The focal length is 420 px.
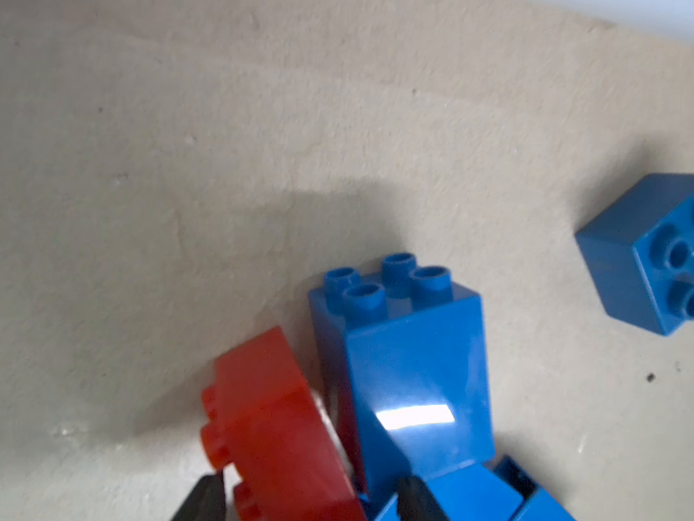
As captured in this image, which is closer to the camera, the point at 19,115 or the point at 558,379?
the point at 19,115

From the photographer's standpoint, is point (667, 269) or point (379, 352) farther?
point (667, 269)

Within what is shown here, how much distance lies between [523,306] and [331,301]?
67 mm

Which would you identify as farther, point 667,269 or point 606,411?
point 606,411

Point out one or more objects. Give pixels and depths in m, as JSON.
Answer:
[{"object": "rounded red brick", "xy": [285, 451], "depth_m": 0.087}, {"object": "tall blue brick", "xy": [409, 367], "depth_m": 0.091}]

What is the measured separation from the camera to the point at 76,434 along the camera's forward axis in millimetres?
101

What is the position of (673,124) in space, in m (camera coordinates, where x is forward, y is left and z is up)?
(0.140, -0.101, 0.039)

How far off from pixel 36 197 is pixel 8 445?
58 mm

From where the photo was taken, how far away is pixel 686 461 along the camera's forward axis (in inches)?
6.71

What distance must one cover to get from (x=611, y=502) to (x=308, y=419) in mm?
139

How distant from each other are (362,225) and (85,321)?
0.240ft

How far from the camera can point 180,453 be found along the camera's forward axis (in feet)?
0.363

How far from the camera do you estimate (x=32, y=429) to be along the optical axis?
0.321 ft

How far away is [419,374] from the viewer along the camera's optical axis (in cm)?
9.2

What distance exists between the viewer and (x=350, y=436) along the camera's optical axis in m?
0.099

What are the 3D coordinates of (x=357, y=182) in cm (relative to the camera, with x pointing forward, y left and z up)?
(11.2, -0.2, 1.9)

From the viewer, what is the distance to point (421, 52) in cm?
11.1

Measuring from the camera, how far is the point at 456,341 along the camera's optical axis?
3.69 inches
